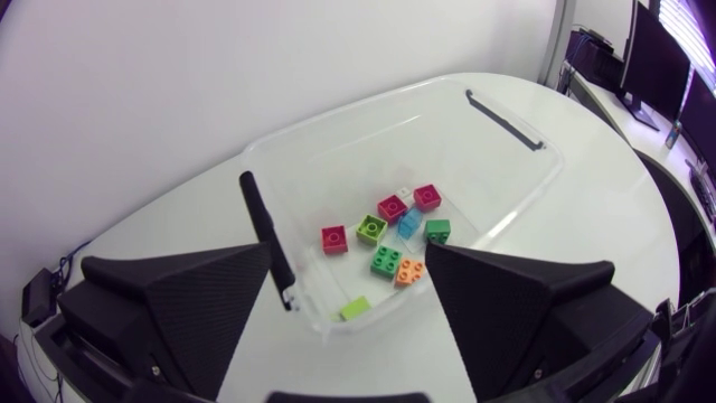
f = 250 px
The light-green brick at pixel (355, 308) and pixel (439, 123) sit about 0.262 m from each other.
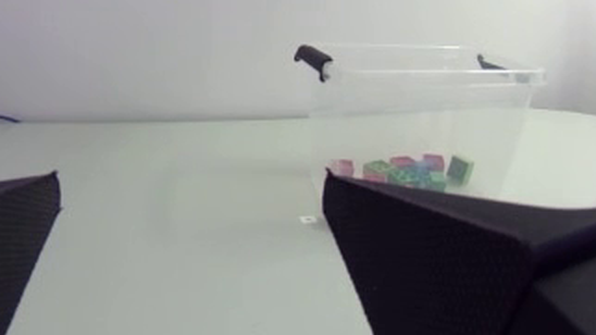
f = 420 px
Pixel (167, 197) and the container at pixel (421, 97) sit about 0.317 m from each other.
